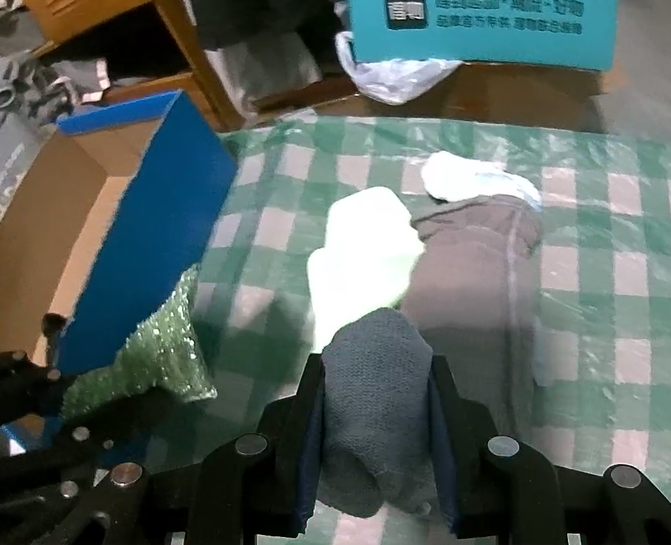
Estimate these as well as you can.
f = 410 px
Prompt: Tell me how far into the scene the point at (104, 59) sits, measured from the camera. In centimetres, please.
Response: 90.2

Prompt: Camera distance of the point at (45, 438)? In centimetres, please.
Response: 20.3

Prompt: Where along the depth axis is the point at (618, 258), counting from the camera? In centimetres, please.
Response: 26.4

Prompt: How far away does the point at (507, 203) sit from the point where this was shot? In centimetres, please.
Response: 24.5

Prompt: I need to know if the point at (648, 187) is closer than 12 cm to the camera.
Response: No

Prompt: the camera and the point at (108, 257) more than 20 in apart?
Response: No

